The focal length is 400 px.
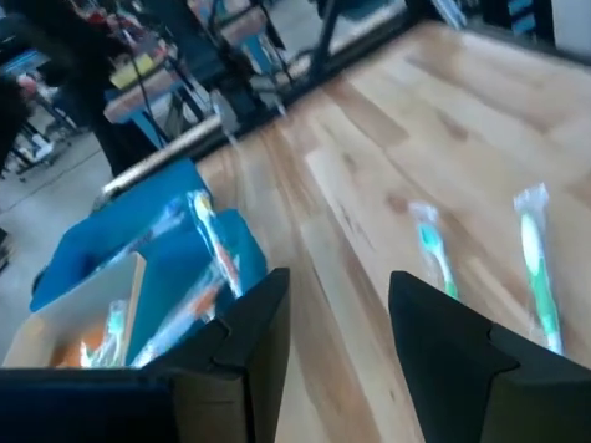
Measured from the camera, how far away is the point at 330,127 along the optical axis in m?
0.625

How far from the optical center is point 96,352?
0.492 meters

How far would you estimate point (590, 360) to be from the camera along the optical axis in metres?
0.241

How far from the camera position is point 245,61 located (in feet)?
2.366

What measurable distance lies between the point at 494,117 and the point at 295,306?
0.304 meters

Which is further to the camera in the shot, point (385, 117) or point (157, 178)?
point (157, 178)

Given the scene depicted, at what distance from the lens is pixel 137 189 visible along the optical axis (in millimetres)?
651

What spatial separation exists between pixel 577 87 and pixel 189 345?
49.4 cm

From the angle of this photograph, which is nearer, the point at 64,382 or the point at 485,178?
the point at 64,382

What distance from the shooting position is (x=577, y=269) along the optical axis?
284 millimetres

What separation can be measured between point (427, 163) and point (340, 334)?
0.721ft

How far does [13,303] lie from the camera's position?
3010 mm

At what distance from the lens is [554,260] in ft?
0.974

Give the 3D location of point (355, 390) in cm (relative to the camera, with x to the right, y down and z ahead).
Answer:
(4.6, 12.9, 30.6)

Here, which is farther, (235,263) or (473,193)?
(235,263)

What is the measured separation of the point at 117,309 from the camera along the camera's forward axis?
488 millimetres

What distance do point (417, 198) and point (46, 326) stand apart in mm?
491

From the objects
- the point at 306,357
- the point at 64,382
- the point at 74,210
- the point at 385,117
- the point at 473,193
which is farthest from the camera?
the point at 74,210

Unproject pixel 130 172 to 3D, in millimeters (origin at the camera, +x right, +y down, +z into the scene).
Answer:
(-365, -109, 902)

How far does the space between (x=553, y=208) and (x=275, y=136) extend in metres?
0.468

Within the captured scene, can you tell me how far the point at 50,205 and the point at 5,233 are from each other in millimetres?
593

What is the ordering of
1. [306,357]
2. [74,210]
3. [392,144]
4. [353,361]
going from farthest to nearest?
[74,210] → [392,144] → [306,357] → [353,361]

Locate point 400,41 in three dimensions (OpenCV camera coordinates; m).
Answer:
(0.189, -0.325, 0.722)
